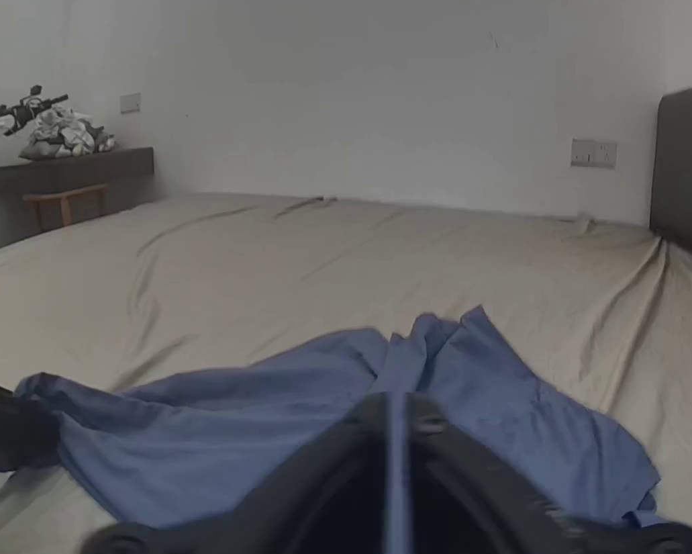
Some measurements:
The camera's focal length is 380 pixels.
closer to camera (point column 194, row 289 vs point column 278, row 529): point column 278, row 529
closer one (point column 618, row 393, point column 659, row 350): point column 618, row 393
closer: point column 450, row 76 or point column 236, row 369: point column 236, row 369
point column 372, row 225 depth from viewpoint (inches): 43.7
